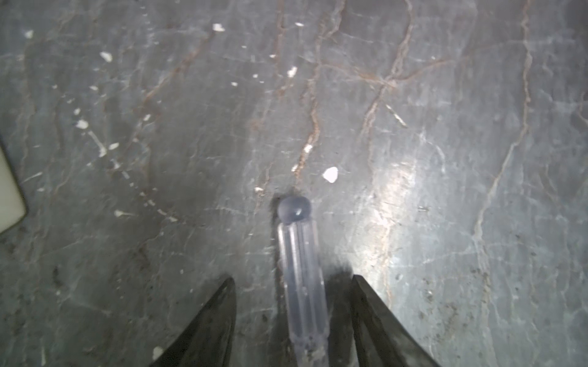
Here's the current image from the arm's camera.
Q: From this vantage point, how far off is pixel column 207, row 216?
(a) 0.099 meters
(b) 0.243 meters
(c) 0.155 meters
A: a
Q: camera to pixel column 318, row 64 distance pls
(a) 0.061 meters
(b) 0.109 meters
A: b
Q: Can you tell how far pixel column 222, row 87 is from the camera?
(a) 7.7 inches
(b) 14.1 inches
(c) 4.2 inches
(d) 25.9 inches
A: c
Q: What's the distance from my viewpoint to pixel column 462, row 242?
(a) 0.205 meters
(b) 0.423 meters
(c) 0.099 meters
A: c
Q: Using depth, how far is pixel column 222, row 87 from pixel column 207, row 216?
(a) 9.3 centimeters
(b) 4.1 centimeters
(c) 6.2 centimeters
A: c
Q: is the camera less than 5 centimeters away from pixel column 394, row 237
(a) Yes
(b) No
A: b
